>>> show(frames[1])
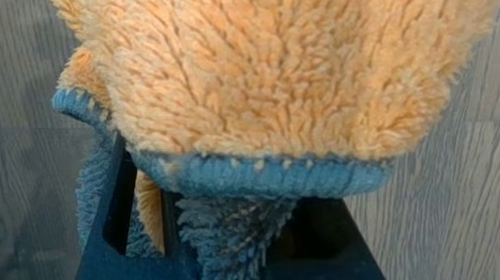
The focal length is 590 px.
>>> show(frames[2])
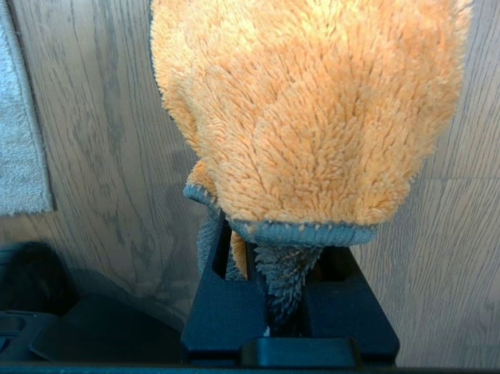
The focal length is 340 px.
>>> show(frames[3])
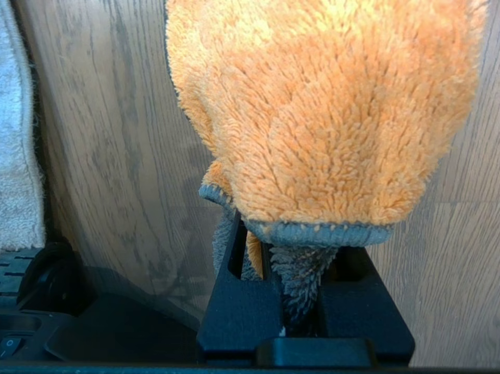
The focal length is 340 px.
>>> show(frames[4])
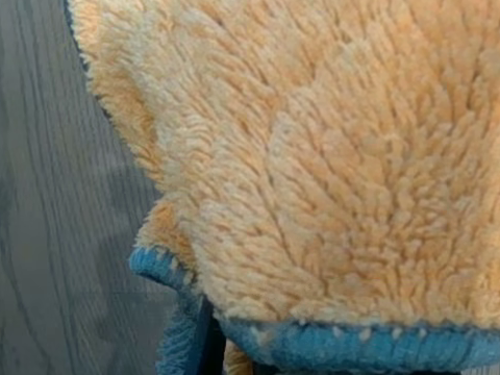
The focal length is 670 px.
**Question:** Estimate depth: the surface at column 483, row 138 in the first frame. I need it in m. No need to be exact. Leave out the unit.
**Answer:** 0.52

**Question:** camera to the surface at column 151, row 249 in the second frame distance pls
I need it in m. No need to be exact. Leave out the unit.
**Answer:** 0.51

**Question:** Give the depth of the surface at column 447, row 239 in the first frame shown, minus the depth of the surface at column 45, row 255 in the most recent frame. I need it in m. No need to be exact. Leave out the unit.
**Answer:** 0.09

